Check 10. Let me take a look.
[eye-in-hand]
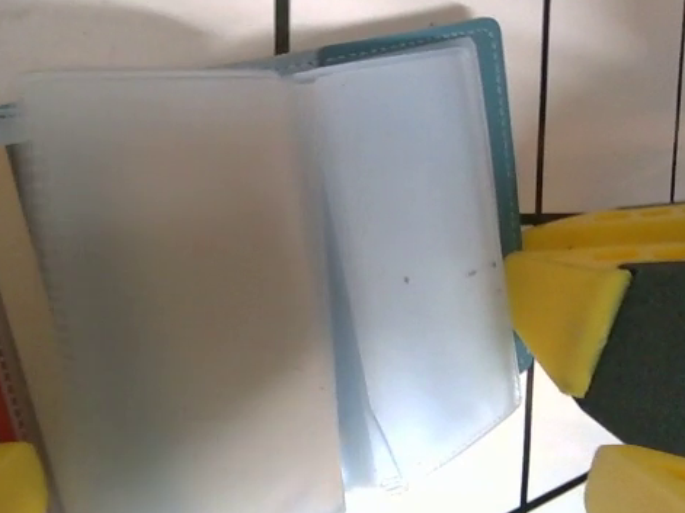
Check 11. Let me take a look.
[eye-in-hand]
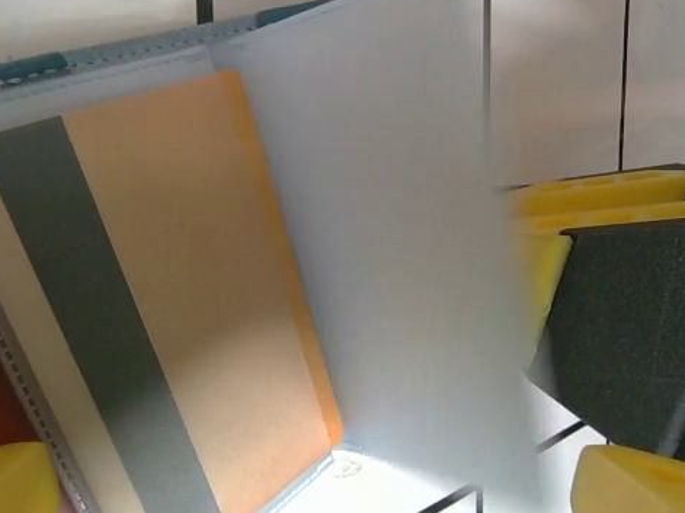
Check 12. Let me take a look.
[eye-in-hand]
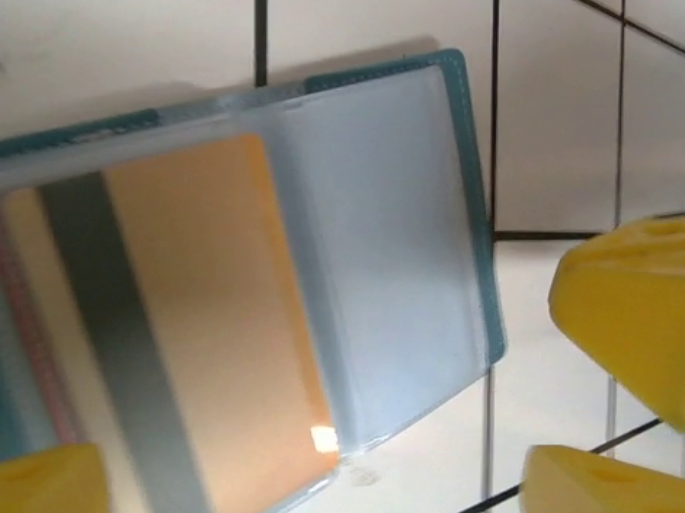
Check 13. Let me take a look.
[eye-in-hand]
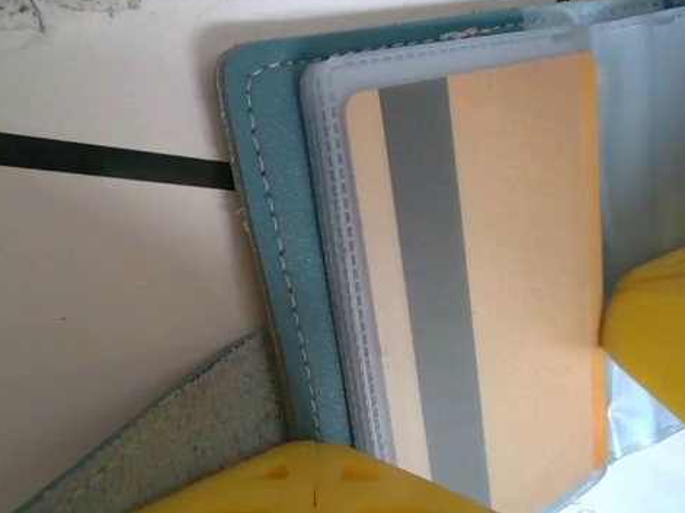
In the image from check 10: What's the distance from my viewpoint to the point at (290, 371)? Approximately 0.113 m
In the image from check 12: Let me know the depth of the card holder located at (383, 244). Approximately 0.158 m
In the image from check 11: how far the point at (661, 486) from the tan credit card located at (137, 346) Approximately 0.083 m
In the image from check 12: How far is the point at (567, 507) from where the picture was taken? Approximately 0.081 m
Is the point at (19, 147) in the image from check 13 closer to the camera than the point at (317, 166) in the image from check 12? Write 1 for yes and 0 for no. 1
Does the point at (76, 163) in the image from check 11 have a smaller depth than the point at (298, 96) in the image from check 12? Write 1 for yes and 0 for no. 1
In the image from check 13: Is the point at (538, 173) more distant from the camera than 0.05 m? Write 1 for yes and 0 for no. 1
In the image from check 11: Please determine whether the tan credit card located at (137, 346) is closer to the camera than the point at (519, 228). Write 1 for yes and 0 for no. 1
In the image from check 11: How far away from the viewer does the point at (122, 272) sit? Approximately 0.098 m
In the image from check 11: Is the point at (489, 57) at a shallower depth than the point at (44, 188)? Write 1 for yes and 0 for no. 0
